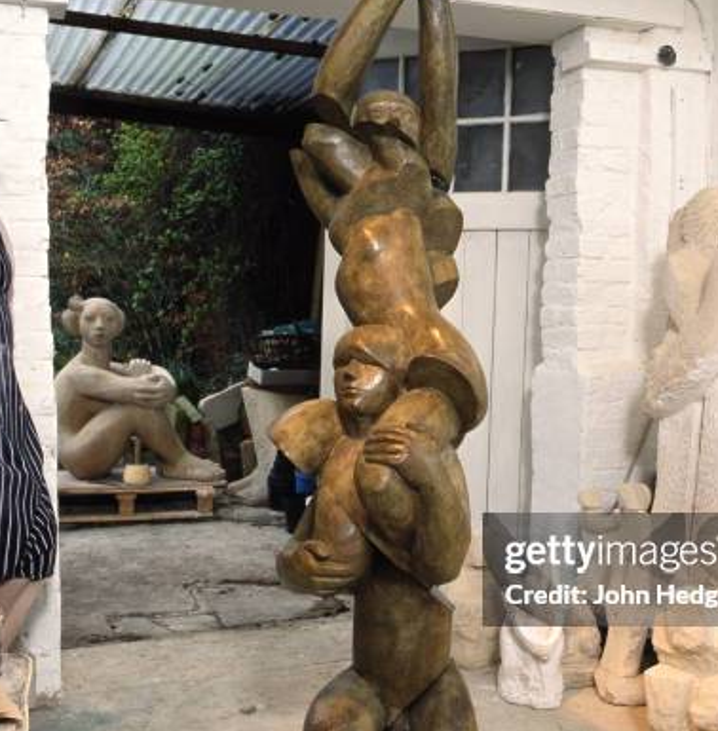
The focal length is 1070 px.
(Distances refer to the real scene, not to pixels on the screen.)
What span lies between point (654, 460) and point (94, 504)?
3713 millimetres

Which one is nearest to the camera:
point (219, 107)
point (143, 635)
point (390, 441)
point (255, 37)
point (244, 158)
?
point (390, 441)

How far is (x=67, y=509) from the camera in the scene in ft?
21.6

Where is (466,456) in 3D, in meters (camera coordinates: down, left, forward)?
(0.43, -0.51, 5.03)

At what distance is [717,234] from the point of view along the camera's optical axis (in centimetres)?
378

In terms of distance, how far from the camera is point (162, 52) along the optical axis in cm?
646

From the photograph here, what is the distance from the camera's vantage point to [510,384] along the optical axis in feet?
16.4

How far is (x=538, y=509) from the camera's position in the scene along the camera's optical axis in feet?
15.3

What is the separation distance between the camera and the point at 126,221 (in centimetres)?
1013

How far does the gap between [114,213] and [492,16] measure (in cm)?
656

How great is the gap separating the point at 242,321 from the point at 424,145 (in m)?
7.11

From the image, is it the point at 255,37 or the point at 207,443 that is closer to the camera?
the point at 255,37

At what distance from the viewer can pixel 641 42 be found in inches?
172

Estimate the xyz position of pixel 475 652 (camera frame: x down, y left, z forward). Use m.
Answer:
(1.06, -0.43, 3.91)

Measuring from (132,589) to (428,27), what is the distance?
11.1 ft

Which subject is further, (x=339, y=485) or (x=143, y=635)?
(x=143, y=635)

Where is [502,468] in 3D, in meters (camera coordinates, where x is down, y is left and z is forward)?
(0.49, -0.68, 5.02)

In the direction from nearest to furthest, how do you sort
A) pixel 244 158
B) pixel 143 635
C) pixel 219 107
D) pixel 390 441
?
pixel 390 441 → pixel 143 635 → pixel 219 107 → pixel 244 158

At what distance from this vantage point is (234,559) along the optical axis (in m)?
5.67

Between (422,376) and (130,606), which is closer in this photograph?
(422,376)

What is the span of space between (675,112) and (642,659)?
224 cm

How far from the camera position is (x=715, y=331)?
347cm

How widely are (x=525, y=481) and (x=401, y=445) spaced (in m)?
2.86
